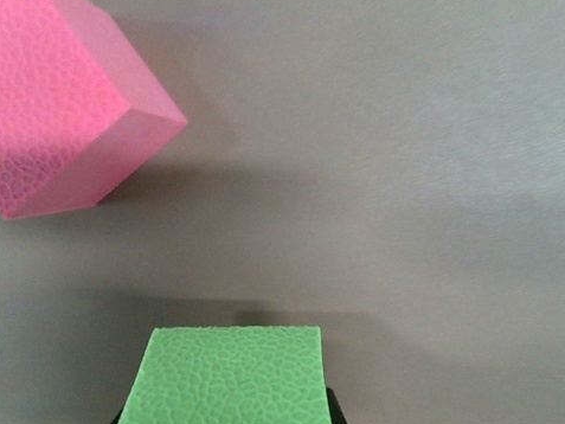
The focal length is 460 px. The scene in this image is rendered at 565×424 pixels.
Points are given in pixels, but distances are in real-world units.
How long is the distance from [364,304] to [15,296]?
172mm

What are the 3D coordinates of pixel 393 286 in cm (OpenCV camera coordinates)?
(4.8, 3.2, 19.7)

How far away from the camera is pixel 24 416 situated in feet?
0.757

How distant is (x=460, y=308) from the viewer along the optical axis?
0.636 feet

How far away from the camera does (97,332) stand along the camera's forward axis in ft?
0.719

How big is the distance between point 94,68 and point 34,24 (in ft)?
0.073

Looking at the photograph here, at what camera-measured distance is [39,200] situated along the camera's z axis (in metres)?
0.150

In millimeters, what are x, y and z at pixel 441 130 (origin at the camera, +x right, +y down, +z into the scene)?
(63, -32, 188)

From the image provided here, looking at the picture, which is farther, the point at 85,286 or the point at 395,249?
the point at 85,286

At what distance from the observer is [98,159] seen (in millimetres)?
156

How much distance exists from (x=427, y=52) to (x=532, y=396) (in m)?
0.149

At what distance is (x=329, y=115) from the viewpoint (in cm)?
19.3

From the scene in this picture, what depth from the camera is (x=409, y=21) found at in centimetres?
18.5

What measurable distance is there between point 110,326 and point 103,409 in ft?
0.149

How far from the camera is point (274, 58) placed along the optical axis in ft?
0.637

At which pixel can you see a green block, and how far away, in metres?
[225,410], 0.122 metres

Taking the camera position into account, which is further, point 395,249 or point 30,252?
point 30,252

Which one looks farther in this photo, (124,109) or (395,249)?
(395,249)
